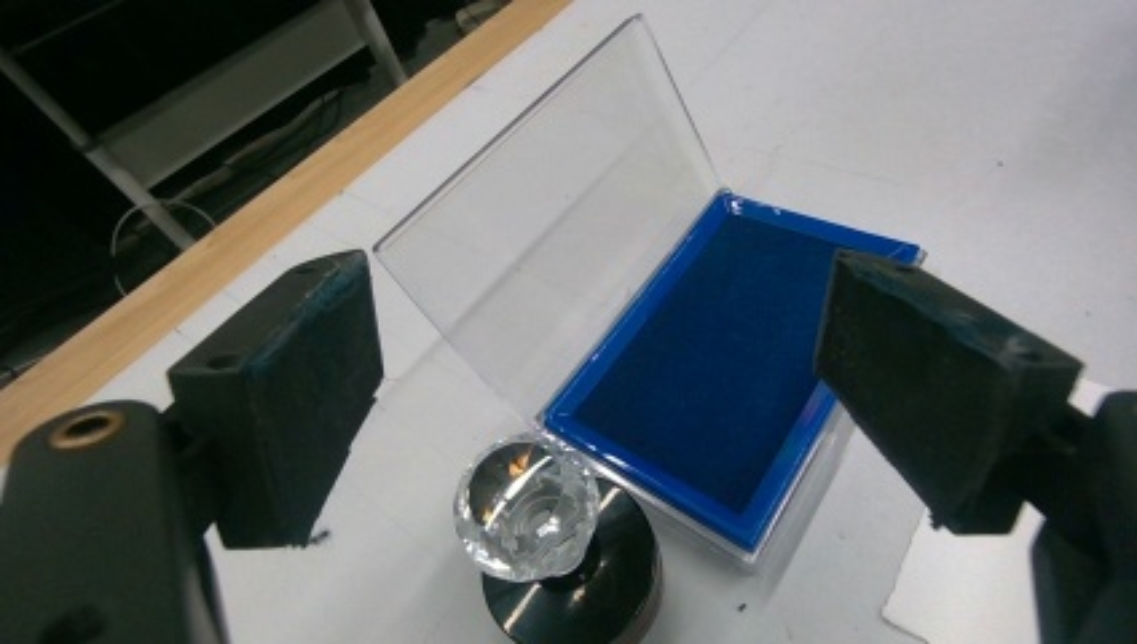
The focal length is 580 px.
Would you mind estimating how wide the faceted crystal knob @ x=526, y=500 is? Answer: 33 millimeters
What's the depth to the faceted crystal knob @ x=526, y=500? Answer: 133 millimeters
